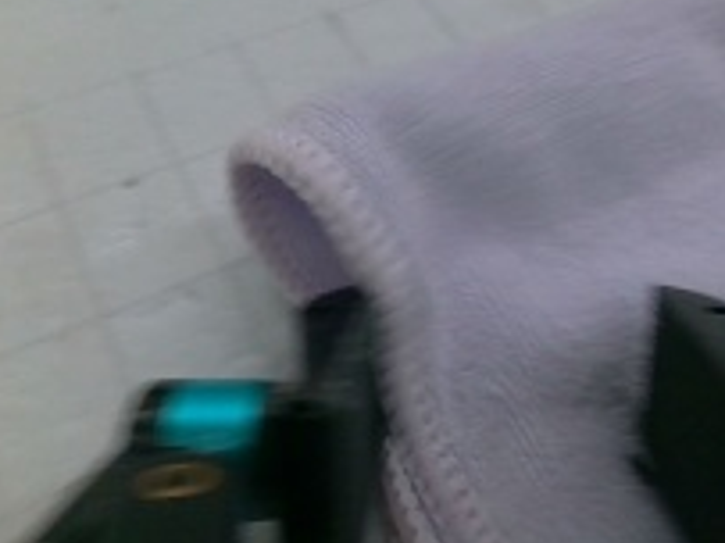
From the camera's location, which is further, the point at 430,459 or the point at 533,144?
the point at 533,144

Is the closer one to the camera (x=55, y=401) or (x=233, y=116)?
(x=55, y=401)

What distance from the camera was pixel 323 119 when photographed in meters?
0.099

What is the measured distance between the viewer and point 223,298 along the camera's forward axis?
123mm

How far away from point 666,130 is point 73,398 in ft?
0.328

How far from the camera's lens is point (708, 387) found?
77 millimetres

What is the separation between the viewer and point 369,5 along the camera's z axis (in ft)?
0.529

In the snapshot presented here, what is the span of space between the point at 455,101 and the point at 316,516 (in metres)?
0.061

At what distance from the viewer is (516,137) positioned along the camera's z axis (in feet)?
0.361

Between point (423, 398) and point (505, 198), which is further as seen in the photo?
point (505, 198)

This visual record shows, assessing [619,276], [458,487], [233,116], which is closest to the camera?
[458,487]

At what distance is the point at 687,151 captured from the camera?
0.125m

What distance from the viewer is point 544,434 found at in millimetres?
92

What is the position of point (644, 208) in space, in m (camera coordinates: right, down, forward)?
(0.044, -0.010, 0.118)

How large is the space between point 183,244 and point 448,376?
5.5 cm

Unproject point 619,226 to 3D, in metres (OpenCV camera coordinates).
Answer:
(0.039, -0.007, 0.115)

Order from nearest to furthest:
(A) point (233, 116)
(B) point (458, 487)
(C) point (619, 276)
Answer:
1. (B) point (458, 487)
2. (C) point (619, 276)
3. (A) point (233, 116)

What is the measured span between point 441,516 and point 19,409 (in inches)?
2.54

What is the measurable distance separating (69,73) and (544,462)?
115 mm

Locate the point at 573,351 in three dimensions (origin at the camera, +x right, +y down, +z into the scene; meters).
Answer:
(0.027, 0.010, 0.097)

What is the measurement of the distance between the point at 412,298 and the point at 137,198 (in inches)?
2.48

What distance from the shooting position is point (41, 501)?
0.349 ft

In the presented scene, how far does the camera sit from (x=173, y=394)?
80 millimetres
